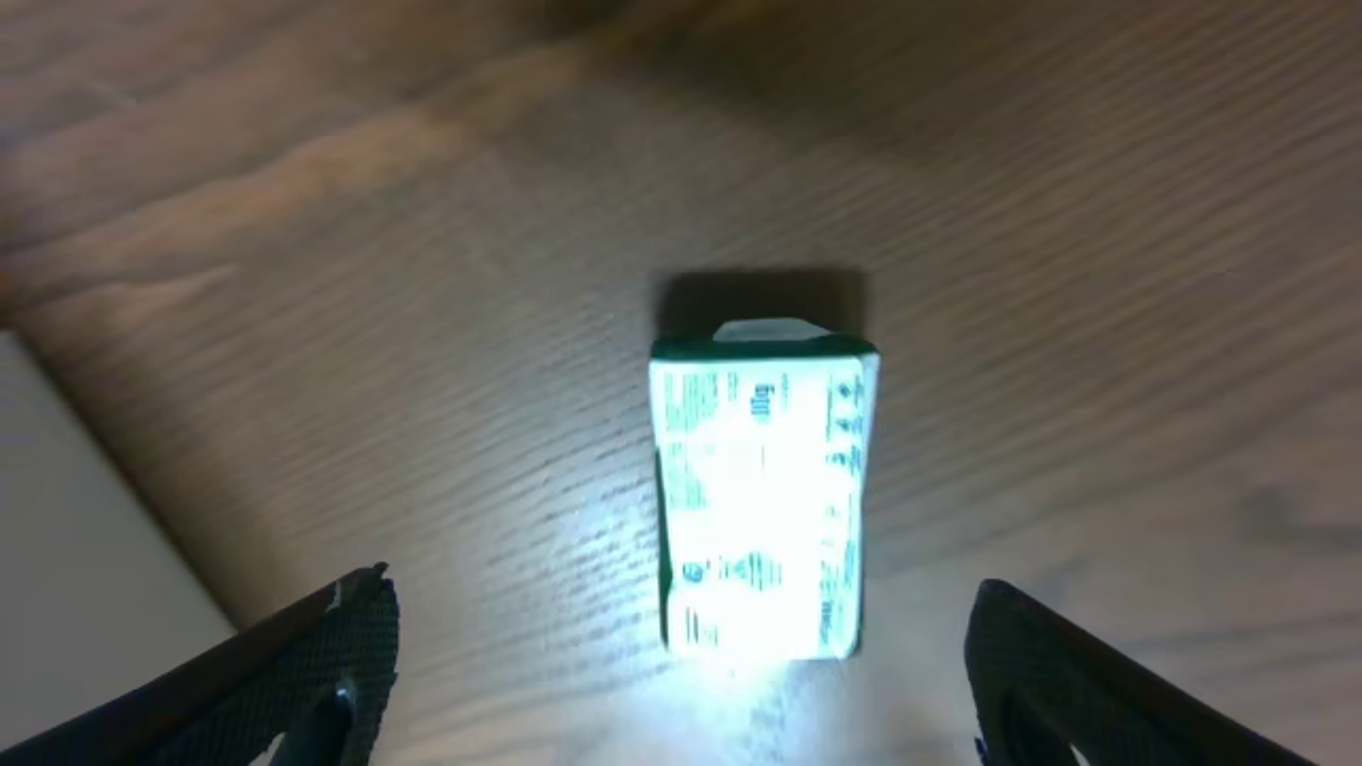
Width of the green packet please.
Roughly 0.051m
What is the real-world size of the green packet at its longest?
Roughly 0.090m
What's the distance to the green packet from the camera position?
Roughly 0.166m
